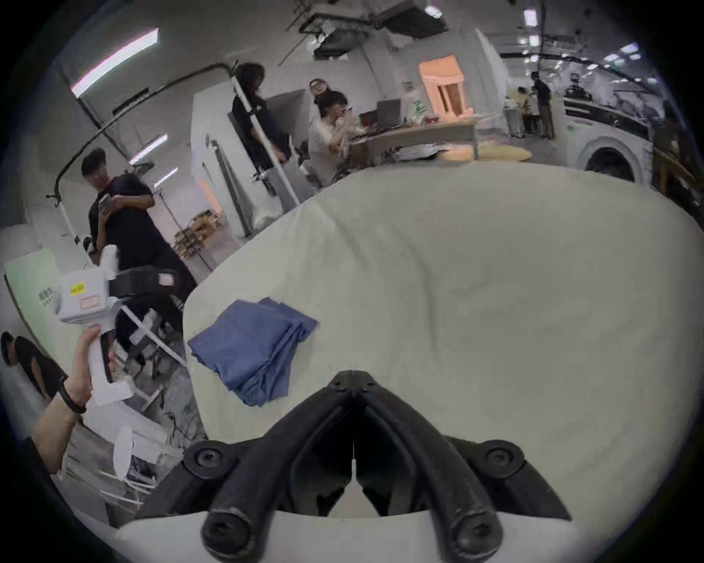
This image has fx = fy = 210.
1. Please report the distance between the lens and the spot at (214, 281). Use centimeters. Number only.
62.6
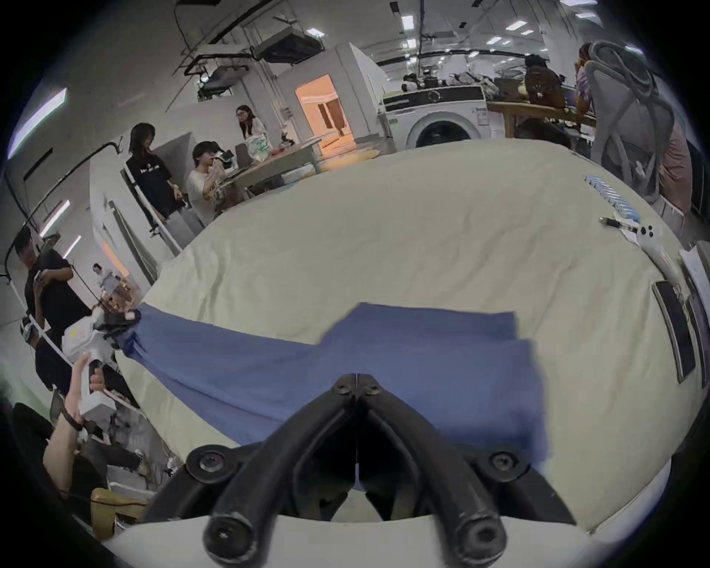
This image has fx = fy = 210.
2. Please report the distance between the lens and the spot at (460, 254). Use centimeters. Number only.
25.0
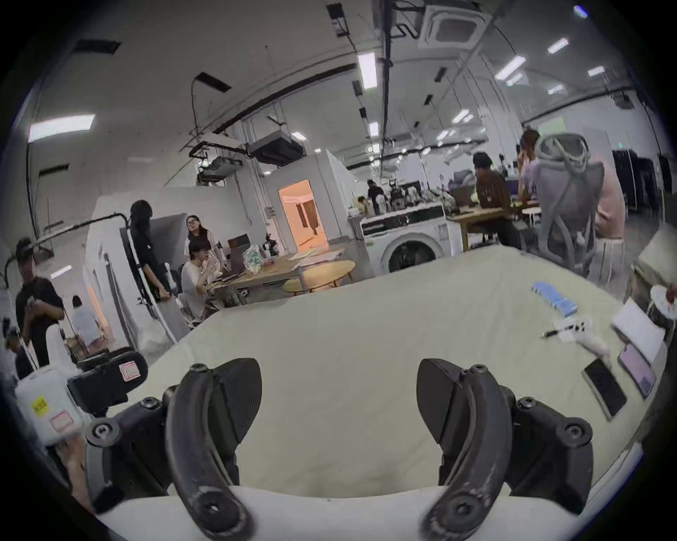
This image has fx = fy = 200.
3. Please report the distance between the lens and the spot at (387, 441). Use centimeters. Number only.
26.2
